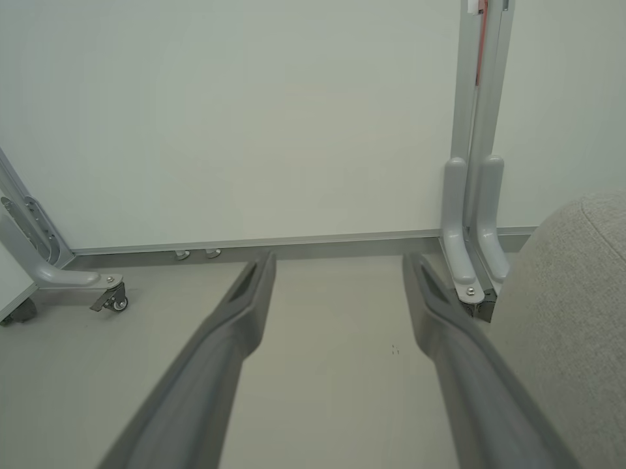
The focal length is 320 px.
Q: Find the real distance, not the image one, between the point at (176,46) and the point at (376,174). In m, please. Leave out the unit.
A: 0.419
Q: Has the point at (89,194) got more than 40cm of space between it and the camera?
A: Yep
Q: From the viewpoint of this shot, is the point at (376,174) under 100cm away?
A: Yep
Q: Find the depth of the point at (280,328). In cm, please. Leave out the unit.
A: 61.9
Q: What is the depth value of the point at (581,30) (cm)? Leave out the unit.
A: 44.8
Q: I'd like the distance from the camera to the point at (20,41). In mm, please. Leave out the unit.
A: 571
